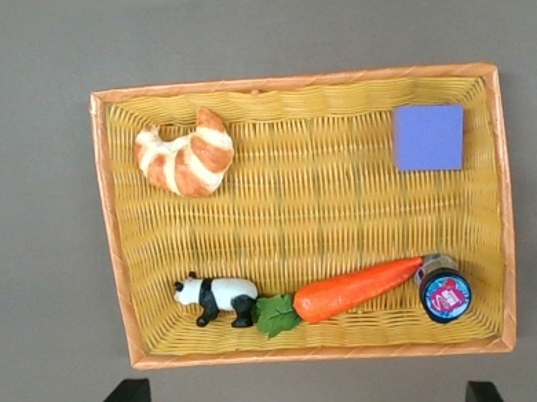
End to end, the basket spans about 40.1 centimeters.
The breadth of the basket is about 28.3 centimeters.
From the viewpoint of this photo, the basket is 58.5 centimeters away.
